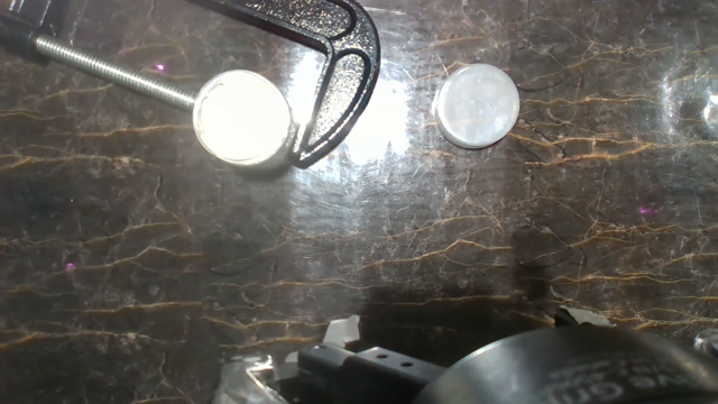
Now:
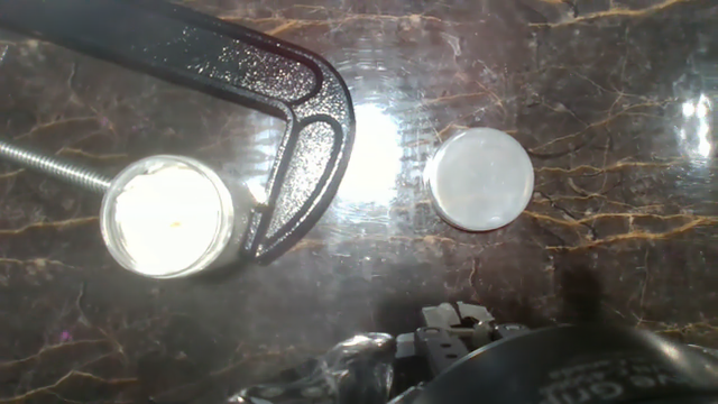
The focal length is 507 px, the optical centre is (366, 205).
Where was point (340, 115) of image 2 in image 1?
[369, 49]
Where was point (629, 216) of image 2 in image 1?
[593, 140]
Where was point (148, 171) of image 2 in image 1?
[224, 83]
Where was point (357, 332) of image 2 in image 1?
[375, 223]
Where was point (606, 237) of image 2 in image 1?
[573, 156]
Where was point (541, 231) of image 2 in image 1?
[522, 150]
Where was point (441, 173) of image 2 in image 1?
[447, 100]
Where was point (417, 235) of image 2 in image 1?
[425, 150]
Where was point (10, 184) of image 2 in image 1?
[101, 97]
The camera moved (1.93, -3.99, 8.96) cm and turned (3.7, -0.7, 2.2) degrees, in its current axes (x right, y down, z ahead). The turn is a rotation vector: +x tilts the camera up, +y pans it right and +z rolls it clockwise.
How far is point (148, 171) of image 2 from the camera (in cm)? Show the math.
In image 1: (224, 83)
Lens distortion: small
With the camera's turn undone = (224, 83) rotated by (-3.7, 0.7, -2.2) degrees = (229, 123)
Disparity in x = 229 - 148 = 81 px
Pixels from centre = 229 - 366 = -137 px
Depth = (focal length · move right - pixels from centre · move ahead) / disparity = (507 · 1.93 - (-137) · 8.96) / 81 = (978.51 - (-1227.52)) / 81 = 2206.03 / 81 = 27.2 cm
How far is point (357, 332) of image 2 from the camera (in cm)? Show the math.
In image 1: (375, 223)
Lens distortion: small
With the camera's turn undone = (375, 223) rotated by (-3.7, 0.7, -2.2) degrees = (383, 255)
Disparity in y = 255 - 332 = -77 px
Pixels from centre = 255 - 205 = 50 px
Depth = (focal length · move down - pixels from centre · move ahead) / disparity = (507 · (-3.99) - 50 · 8.96) / (-77) = (-2022.93 - 448) / (-77) = -2470.93 / (-77) = 32.1 cm
